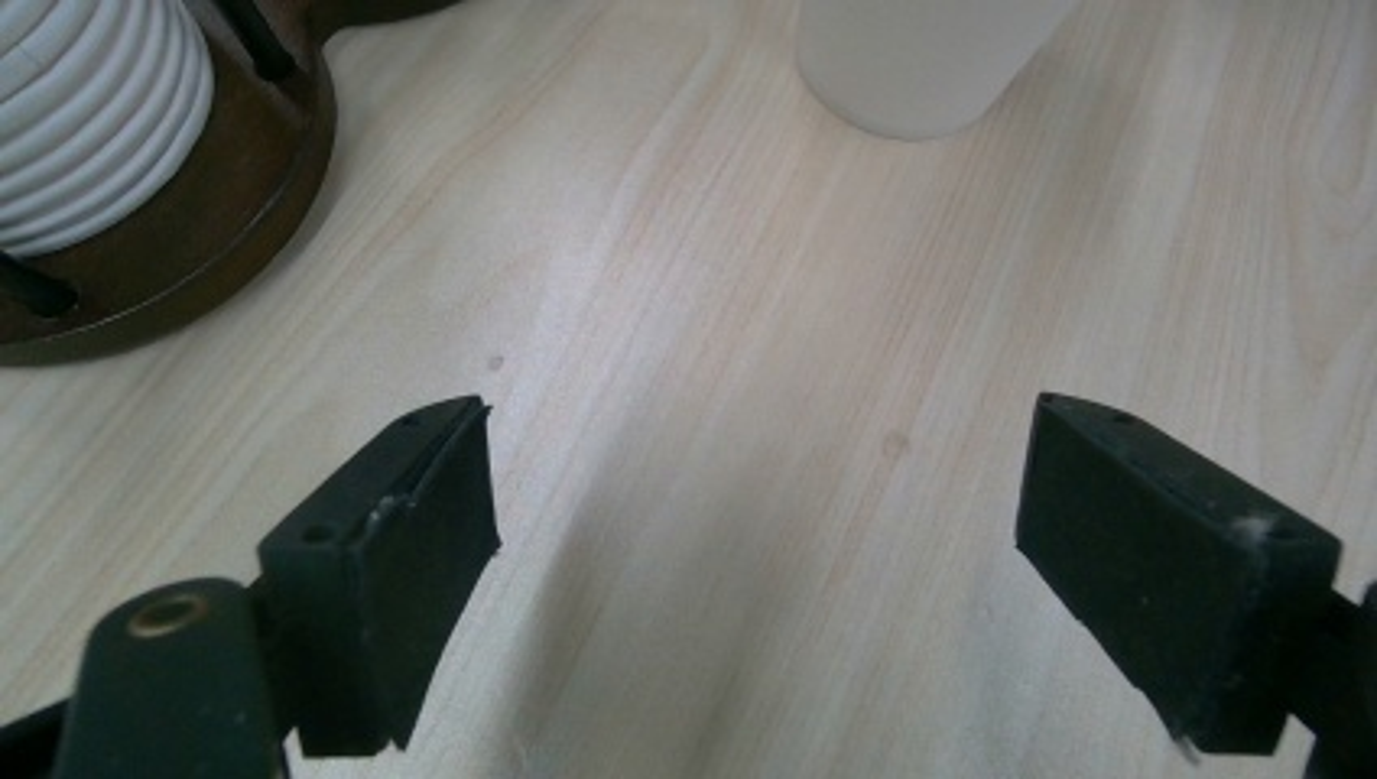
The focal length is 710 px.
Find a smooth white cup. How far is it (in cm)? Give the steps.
Location: (910, 63)
Opposite edges: (800, 69), (1021, 69)
Size in pixels = 1021 - 800 = 221 px
Real size ≈ 5.0 cm
Depth = focal length × real size / size in pixels = 710 × 5.0 / 221 = 16.1 cm
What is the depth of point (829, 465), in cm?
14.4
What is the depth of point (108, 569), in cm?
12.9
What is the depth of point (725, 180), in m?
0.165
